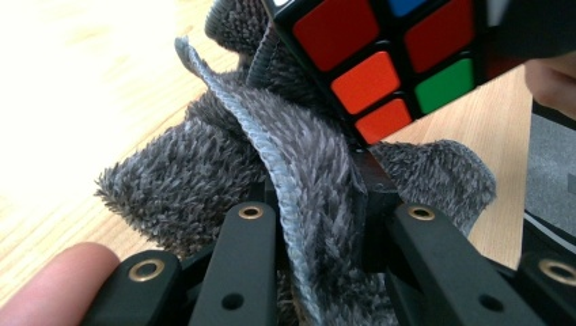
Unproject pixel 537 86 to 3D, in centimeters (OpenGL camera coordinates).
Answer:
(12.7, 3.9, -14.8)

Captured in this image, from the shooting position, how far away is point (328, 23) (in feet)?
0.200

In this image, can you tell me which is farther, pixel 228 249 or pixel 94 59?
pixel 94 59

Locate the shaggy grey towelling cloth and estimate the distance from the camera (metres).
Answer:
(299, 184), 0.081 metres

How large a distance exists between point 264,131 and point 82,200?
149 millimetres

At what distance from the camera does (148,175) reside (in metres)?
0.104

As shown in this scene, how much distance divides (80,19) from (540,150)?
189.0 centimetres

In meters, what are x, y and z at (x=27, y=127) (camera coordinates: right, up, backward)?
(-0.185, 0.026, -0.208)

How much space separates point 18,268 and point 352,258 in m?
0.168

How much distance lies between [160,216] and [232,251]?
0.184ft

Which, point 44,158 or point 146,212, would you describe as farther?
point 44,158

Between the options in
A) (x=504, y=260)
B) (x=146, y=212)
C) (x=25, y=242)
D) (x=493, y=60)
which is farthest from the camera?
(x=504, y=260)

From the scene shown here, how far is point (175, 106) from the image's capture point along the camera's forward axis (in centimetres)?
23.9

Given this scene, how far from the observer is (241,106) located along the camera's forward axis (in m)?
0.091

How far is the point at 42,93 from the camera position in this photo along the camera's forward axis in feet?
0.766

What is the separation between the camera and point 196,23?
337mm

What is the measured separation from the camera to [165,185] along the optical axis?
0.346ft

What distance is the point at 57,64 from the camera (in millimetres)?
260
